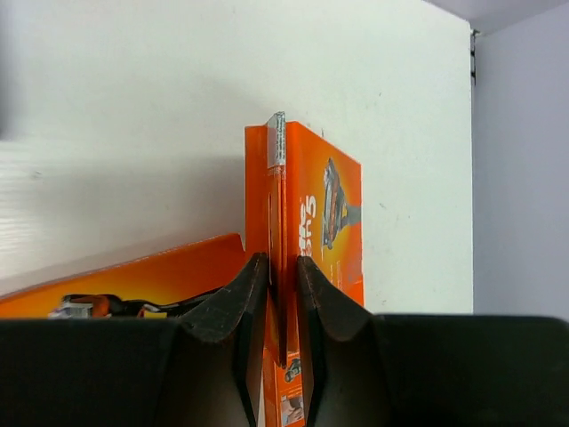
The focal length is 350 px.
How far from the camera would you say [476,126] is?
0.524 metres

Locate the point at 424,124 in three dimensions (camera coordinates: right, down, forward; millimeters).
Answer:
(171, -106, 421)

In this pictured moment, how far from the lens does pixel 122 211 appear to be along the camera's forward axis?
0.236 metres

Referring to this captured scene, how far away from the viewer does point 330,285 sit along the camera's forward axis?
104 millimetres

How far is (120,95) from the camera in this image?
0.234m

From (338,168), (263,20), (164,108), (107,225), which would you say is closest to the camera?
(338,168)

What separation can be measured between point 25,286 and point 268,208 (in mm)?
170

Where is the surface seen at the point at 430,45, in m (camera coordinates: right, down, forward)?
(0.182, -0.205, 0.427)

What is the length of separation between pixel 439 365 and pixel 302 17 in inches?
13.62

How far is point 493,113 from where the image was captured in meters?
0.504

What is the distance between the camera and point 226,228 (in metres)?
0.278

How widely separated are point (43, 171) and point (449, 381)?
245 mm

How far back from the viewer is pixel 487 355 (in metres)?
0.031

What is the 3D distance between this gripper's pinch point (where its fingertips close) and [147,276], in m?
0.113

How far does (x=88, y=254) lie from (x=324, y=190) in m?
0.159

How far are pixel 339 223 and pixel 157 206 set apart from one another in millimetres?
130

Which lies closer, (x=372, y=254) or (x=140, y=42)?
(x=140, y=42)

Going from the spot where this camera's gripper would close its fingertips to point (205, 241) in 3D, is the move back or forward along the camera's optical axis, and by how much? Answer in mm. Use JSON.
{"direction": "forward", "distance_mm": 95}

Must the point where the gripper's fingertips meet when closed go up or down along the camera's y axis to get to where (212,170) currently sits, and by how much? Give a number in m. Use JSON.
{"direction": "up", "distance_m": 0.051}

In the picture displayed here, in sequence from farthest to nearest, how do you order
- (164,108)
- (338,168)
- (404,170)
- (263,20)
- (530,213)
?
(530,213) → (404,170) → (263,20) → (164,108) → (338,168)

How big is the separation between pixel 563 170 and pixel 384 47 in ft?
0.921

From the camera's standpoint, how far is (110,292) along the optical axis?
0.210 m

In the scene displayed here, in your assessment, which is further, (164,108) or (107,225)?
(164,108)

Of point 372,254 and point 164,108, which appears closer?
point 164,108

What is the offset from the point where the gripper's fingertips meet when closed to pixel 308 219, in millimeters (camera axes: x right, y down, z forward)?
(15, -16, 6)

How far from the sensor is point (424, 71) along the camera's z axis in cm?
42.1

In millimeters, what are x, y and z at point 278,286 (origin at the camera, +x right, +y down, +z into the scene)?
(-1, 27, 129)
